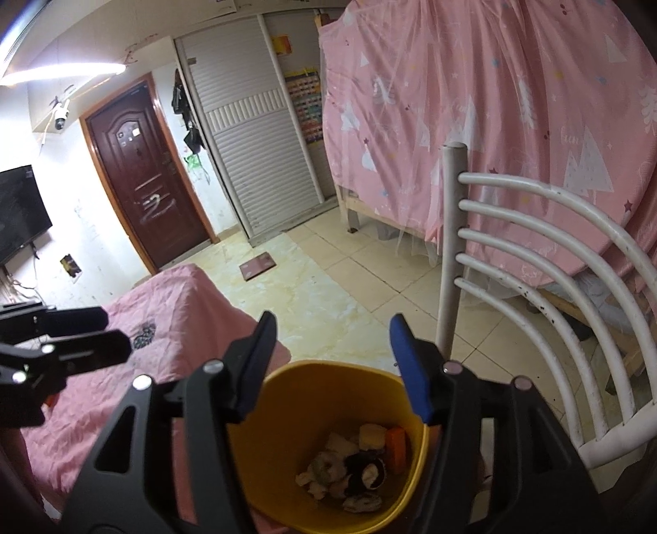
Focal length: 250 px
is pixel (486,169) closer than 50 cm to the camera nope
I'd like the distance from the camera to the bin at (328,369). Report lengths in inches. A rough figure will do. Somewhere near 12 in.
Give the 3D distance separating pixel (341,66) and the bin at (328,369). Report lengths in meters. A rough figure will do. About 1.54 m.
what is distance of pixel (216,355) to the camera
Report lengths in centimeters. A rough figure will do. I'd say 30 cm.
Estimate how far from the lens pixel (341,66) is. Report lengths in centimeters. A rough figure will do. Maybe 117 cm.
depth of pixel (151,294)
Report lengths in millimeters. 339 mm from the camera.
